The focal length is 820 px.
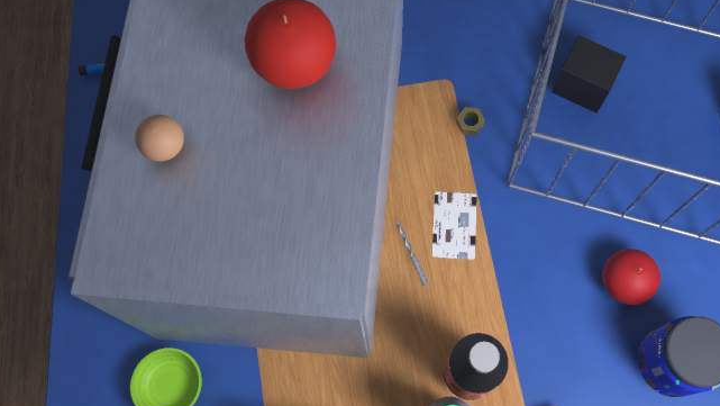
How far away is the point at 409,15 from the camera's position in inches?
44.65

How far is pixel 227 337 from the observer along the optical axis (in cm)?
93.9

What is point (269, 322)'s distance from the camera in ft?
2.595

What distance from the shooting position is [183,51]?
0.811 metres

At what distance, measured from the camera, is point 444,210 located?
3.436 ft

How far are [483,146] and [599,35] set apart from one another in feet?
0.767

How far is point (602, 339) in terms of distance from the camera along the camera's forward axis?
0.994m

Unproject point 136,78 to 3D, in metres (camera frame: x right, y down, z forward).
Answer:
(-0.215, -0.121, 0.804)

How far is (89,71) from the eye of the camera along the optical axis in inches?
43.76

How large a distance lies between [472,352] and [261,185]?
0.272 m

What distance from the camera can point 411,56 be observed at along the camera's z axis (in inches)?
43.90

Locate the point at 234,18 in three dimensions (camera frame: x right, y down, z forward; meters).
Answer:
(-0.125, -0.183, 0.820)

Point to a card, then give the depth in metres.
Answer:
(454,225), 1.041 metres

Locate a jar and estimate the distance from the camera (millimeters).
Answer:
[686, 357], 880 millimeters

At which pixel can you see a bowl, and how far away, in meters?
(165, 384), 0.993 meters
